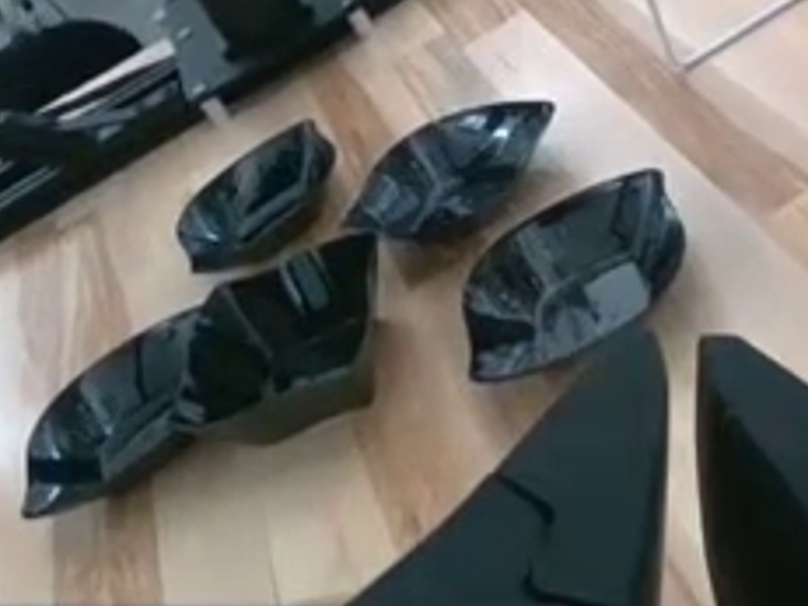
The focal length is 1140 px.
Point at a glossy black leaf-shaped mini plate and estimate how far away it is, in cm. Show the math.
Position in the image: (564, 281)
Edges: (467, 328), (680, 222)
Span in pixels = sqrt((680 - 467)**2 + (328 - 222)**2) = 238 px
True span ~ 8.9 cm
Distance from the camera = focal length * true span / span in pixels = 1140 * 8.9 / 238 = 42.6 cm
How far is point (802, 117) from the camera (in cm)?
46.9
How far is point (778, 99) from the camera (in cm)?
48.4
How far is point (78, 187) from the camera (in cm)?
71.9
